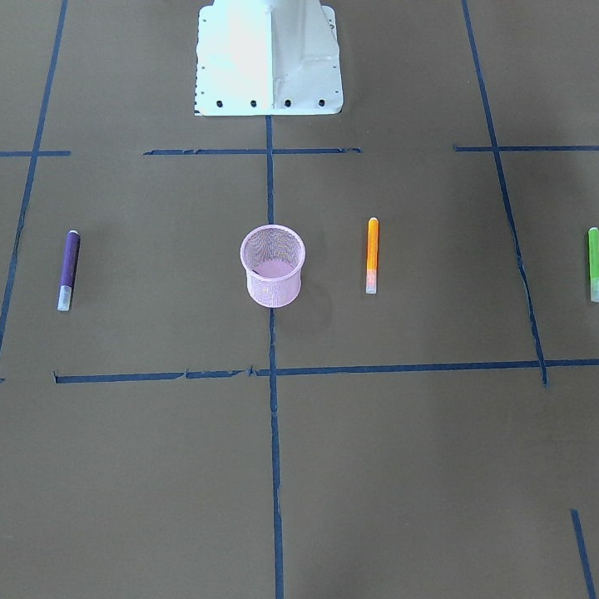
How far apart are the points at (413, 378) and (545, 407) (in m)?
0.19
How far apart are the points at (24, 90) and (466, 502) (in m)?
1.00
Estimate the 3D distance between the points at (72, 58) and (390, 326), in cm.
76.8
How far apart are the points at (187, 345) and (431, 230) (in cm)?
43.2
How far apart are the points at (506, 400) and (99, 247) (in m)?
0.66
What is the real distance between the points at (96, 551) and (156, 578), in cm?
8.5
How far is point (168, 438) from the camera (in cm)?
78.7
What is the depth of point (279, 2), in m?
0.91
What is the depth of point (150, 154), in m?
0.98
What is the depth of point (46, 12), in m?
1.11
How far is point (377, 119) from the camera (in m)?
1.03
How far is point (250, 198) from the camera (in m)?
0.96
